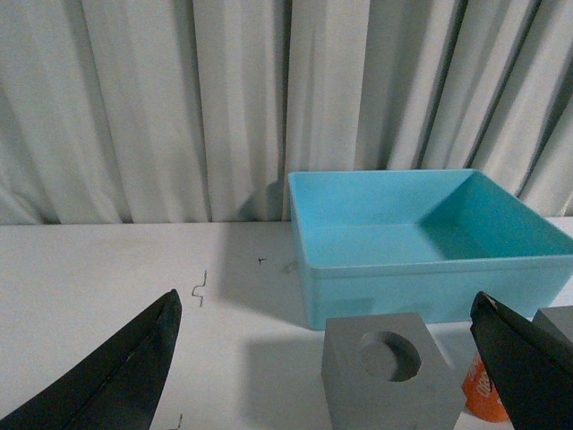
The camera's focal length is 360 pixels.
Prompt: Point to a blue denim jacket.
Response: Not in frame

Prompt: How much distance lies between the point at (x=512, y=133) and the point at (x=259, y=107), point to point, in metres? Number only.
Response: 0.403

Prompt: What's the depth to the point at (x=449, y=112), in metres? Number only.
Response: 0.542

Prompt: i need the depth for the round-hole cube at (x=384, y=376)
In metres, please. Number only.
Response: 0.291

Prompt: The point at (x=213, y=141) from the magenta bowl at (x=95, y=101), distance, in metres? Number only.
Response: No magenta bowl in this image

